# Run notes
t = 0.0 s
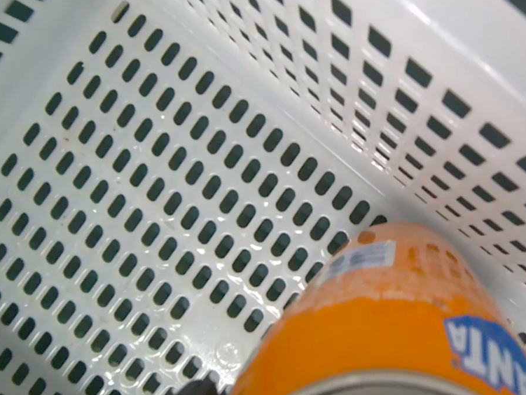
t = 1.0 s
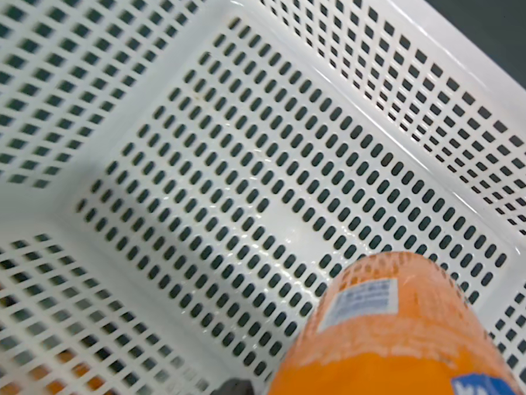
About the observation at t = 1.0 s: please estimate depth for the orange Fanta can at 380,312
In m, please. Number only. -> 0.077
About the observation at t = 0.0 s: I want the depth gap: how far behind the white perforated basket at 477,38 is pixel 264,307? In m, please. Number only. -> 0.121
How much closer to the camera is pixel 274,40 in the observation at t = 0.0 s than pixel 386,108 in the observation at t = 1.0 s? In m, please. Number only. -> 0.118
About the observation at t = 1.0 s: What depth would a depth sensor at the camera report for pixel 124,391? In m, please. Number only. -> 0.249
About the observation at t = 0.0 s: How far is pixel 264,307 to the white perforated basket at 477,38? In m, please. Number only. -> 0.144
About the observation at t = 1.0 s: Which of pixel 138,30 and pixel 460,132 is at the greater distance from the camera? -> pixel 138,30
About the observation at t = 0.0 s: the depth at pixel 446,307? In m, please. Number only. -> 0.069
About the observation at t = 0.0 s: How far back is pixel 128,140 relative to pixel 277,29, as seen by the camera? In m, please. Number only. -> 0.080
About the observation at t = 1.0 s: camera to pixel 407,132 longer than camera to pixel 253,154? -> Nope
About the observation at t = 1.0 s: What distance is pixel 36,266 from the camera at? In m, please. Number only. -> 0.282
